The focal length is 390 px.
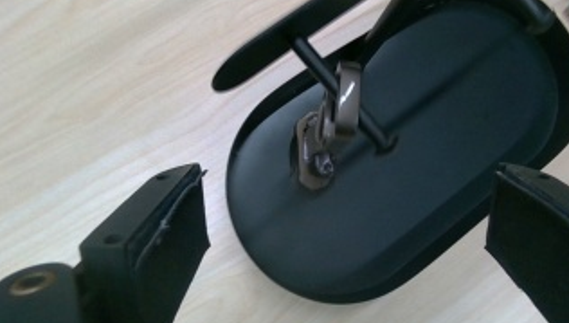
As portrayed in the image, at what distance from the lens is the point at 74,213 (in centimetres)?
26.5

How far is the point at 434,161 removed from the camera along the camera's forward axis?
29.0 centimetres

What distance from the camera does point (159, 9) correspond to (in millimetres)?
295

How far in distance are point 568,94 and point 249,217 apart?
26.9 cm

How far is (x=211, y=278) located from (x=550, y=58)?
317mm

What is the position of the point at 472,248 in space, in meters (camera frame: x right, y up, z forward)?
(0.140, -0.064, 0.282)

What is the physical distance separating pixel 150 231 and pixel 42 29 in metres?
0.28

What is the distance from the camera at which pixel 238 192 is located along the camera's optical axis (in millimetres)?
276

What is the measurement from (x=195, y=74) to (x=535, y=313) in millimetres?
306

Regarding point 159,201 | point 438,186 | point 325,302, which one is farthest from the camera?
point 438,186

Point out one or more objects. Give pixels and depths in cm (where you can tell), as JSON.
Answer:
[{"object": "tray", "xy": [469, 98], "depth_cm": 30.1}, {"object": "brown metal key clip", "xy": [328, 129]}]

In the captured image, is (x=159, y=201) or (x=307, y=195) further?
(x=307, y=195)

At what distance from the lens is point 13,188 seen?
265 mm

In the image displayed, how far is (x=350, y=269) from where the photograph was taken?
10.73 inches

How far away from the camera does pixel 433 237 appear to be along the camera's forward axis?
281 millimetres

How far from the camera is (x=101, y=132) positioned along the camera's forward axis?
276mm

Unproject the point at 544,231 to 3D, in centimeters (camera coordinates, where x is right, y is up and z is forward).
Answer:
(5.2, -1.4, 7.4)
